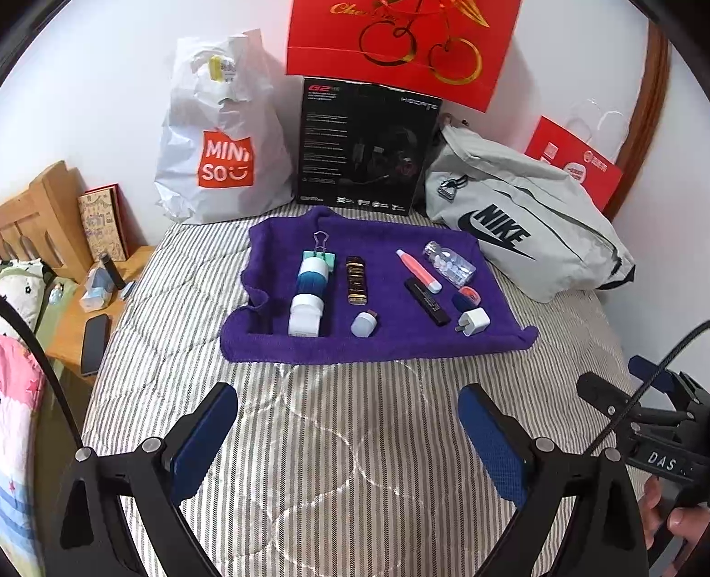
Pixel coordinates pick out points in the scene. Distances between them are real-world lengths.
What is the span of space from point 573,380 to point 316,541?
0.403m

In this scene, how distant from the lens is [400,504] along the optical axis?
19.7 cm

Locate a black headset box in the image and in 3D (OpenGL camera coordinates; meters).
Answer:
(365,146), at (0.017, 0.223, -0.397)

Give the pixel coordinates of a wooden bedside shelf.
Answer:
(74, 337)

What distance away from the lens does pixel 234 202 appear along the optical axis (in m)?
0.383

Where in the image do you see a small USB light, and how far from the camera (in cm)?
(365, 323), 30.4 cm

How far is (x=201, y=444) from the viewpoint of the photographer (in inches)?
2.79

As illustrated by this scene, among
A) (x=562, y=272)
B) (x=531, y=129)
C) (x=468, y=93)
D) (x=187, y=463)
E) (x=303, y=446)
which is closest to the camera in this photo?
(x=187, y=463)

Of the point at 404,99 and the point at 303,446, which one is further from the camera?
the point at 404,99

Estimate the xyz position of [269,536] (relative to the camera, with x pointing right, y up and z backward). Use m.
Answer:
(-0.074, -0.214, -0.161)

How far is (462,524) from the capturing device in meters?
0.183

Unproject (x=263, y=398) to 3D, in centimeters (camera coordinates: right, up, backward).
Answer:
(-9.2, -10.9, -25.3)

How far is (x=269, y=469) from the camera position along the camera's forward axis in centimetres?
20.5

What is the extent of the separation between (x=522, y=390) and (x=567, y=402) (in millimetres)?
92

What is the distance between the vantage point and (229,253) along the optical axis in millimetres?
380

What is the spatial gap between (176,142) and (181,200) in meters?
0.099

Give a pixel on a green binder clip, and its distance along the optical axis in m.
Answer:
[322, 253], 0.365 m

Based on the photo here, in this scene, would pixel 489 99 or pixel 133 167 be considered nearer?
pixel 489 99

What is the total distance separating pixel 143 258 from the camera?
58.0 centimetres

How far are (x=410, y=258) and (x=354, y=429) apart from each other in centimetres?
24.9

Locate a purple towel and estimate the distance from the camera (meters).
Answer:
[389, 342], 0.278 meters

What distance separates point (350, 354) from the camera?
0.280 m

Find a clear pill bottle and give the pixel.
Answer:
[450,264]
